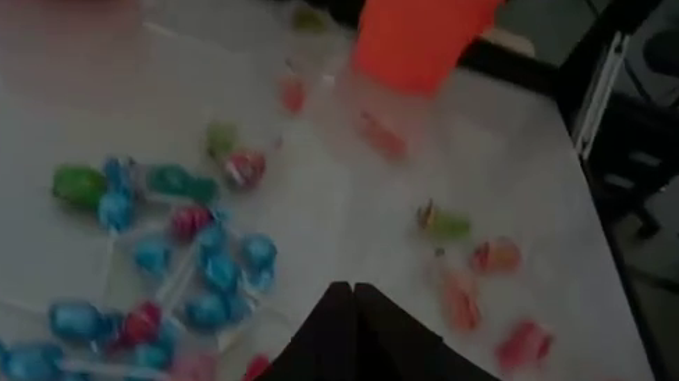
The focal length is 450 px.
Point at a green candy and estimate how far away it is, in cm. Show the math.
Location: (80, 182)
Opposite edges: (75, 206), (83, 165)
Apparent size = sqrt((83 - 75)^2 + (206 - 165)^2) = 42 px
Real size: about 2.7 cm
Depth = focal length * real size / apparent size = 450 * 2.7 / 42 = 28.9 cm
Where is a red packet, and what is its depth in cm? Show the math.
Location: (525, 349)
Opposite edges: (509, 338), (539, 362)
Apparent size = sqrt((539 - 509)^2 + (362 - 338)^2) = 38 px
Real size: about 2.5 cm
Depth = focal length * real size / apparent size = 450 * 2.5 / 38 = 29.6 cm
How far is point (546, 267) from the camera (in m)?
0.380
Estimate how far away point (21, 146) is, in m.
0.312
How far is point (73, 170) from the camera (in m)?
0.284
